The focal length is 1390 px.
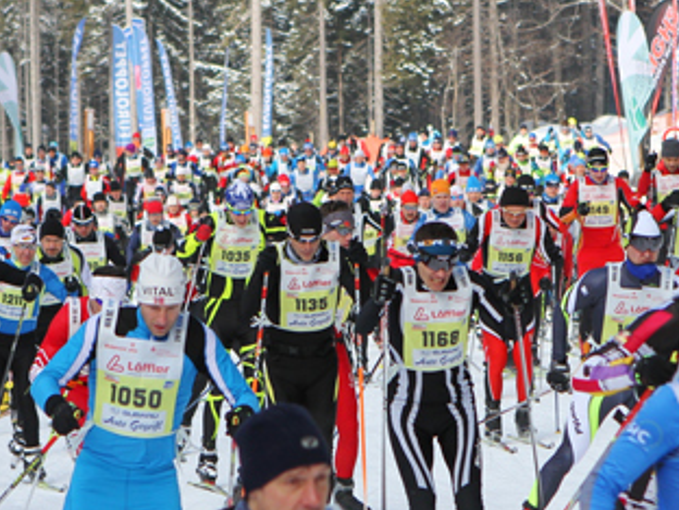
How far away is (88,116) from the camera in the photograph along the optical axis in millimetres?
37520

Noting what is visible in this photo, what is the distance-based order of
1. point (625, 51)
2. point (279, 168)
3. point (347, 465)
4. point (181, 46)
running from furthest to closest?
point (181, 46) > point (279, 168) > point (625, 51) > point (347, 465)

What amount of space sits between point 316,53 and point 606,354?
49.9 metres

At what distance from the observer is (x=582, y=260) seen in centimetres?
1288

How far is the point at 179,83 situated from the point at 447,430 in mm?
59207

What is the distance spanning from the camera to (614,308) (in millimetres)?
8520

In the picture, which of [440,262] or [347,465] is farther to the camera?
[347,465]

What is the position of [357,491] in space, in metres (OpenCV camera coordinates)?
(0.12, 1.59, 9.32)

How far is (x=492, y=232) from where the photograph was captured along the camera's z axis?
10832 mm

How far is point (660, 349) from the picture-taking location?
5.95 m

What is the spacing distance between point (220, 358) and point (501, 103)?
180ft

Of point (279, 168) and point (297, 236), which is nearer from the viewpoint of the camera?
point (297, 236)

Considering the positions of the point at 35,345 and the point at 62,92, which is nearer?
the point at 35,345

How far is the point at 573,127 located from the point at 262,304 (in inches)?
869

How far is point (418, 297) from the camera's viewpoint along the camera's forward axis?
6945 millimetres

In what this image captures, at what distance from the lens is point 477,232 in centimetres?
1229

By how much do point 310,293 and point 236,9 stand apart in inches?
1742

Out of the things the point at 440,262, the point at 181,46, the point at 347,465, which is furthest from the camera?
the point at 181,46

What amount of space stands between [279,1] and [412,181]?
103 ft

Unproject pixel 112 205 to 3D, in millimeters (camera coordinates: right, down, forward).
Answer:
(-3374, -726, 20473)

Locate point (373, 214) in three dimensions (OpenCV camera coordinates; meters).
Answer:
(0.49, -0.59, 20.35)

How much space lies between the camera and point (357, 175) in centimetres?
2667

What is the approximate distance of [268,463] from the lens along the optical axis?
2.84 metres
